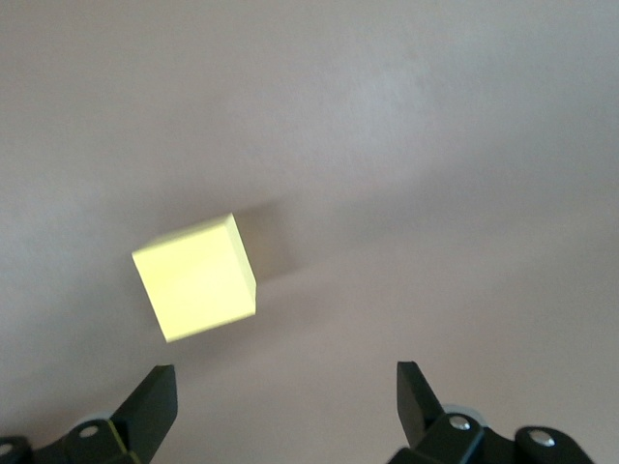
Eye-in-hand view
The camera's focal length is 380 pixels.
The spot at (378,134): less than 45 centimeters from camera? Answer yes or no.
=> yes
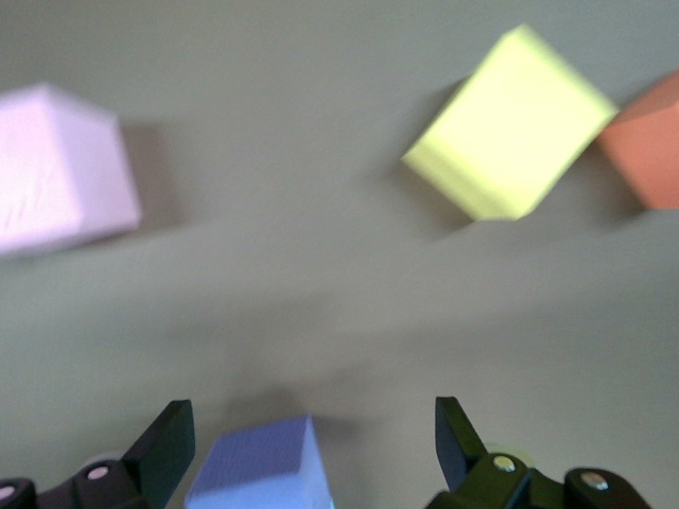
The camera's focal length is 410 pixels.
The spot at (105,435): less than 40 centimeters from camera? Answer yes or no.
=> yes
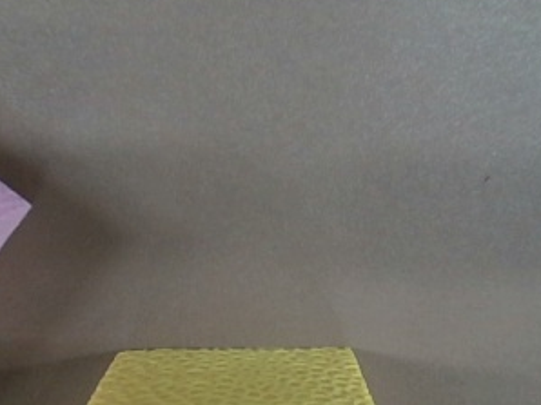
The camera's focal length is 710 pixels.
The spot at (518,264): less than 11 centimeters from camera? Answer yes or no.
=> no
